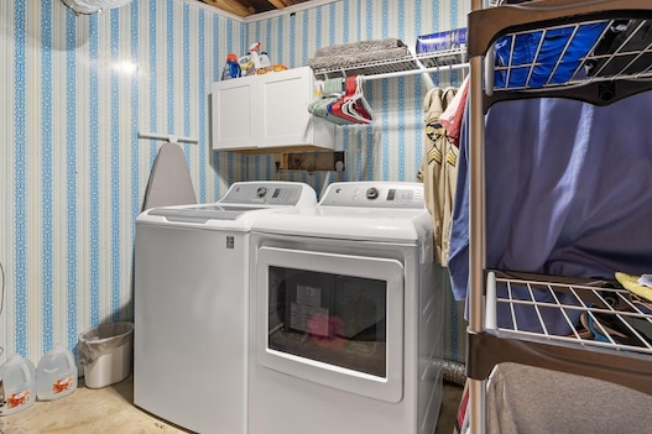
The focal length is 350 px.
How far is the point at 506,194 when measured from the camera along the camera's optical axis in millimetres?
790

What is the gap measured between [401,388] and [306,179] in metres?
1.66

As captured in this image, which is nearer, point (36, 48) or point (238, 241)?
point (238, 241)

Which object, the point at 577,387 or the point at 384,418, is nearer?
the point at 577,387

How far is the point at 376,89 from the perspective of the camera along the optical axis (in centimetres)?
229

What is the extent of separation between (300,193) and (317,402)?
1.13 metres

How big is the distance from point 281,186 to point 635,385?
1.94m

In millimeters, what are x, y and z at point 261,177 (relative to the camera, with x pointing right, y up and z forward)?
(-514, 324, 2831)

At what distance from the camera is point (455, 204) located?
880 millimetres

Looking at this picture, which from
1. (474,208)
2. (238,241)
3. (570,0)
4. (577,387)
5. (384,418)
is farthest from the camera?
(238,241)

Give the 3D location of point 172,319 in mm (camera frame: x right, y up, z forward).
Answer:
(-741, -494, 1751)

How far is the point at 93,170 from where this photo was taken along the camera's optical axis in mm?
2131

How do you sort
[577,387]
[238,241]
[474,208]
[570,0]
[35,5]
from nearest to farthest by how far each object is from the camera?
1. [570,0]
2. [474,208]
3. [577,387]
4. [238,241]
5. [35,5]

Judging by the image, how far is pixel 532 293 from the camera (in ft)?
2.55

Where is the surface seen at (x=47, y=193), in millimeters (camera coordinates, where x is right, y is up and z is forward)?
(-1528, 134, 1975)

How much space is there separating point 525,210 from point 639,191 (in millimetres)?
215

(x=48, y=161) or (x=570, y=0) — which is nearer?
(x=570, y=0)

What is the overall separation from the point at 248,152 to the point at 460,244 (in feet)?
7.33

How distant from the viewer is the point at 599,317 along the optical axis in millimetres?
781

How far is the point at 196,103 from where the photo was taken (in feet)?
8.55

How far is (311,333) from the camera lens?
1.50 metres

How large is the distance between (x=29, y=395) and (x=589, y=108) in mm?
2636

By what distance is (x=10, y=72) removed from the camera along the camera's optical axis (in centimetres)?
181
